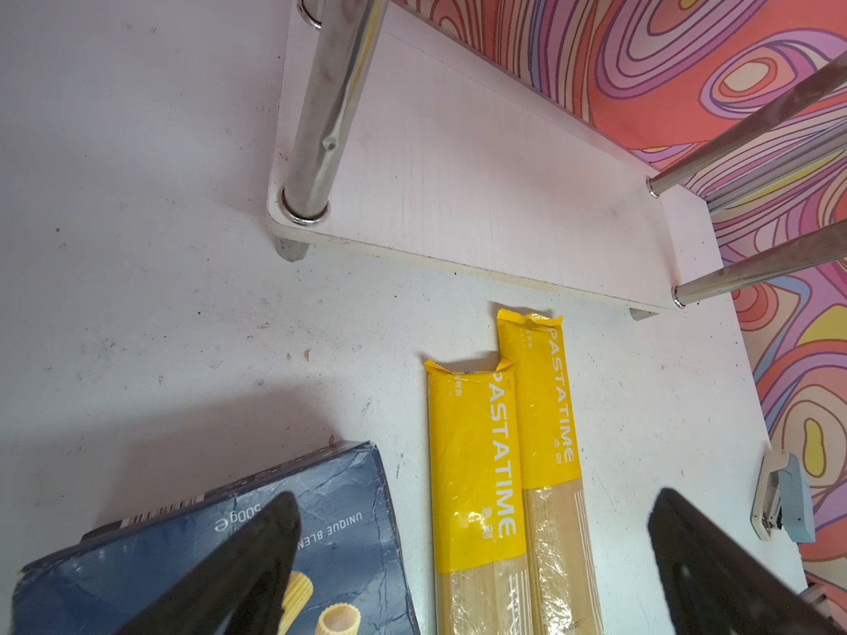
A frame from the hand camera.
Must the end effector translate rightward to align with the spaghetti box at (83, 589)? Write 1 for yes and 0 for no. 0
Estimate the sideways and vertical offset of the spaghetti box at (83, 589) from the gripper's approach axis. Left: 149 mm and down: 63 mm
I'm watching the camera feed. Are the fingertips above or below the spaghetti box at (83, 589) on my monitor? Above
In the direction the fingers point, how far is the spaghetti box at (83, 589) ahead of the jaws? Approximately 18 mm
